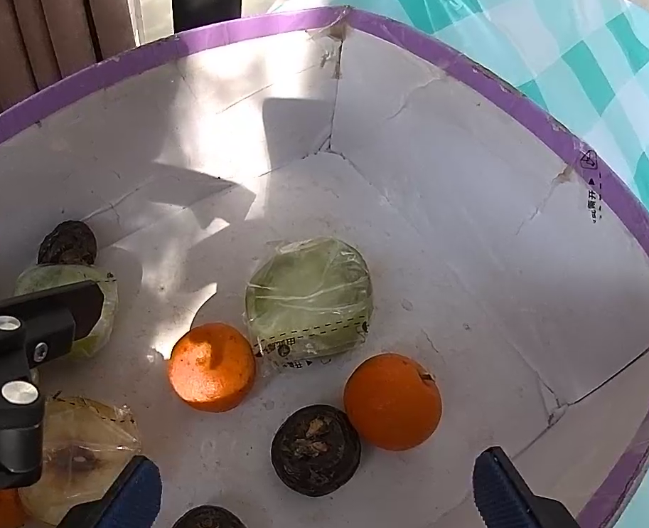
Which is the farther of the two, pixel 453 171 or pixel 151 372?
pixel 453 171

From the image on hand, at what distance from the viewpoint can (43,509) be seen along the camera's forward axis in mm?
140

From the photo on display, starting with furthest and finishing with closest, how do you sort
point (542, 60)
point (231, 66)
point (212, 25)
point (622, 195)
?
1. point (542, 60)
2. point (231, 66)
3. point (212, 25)
4. point (622, 195)

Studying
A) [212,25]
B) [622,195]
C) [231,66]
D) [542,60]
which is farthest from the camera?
[542,60]

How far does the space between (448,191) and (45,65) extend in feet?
2.14

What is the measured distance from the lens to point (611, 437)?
0.400 feet

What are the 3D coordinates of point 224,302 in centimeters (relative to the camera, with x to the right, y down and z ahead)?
(-5.6, 2.1, 24.3)

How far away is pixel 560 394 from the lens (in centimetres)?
21.3

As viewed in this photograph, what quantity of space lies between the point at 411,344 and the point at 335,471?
3.43 inches

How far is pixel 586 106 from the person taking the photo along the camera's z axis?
0.28 m

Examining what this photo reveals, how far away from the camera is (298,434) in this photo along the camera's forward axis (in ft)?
0.59

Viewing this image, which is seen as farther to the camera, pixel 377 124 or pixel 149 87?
pixel 377 124

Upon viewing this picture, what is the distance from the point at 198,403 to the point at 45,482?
82mm

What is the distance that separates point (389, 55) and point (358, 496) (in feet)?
0.78

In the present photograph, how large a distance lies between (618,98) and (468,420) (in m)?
0.32

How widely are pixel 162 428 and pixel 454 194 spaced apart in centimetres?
20.5

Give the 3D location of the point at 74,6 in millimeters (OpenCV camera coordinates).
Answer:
(-365, -409, 499)

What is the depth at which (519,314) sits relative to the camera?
0.757 feet

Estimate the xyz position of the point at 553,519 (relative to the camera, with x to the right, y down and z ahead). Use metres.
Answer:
(0.048, 0.050, 0.070)

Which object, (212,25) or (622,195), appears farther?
(212,25)

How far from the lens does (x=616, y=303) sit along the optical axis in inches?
6.67

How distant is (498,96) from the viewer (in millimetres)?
199

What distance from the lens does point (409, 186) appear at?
0.28 m
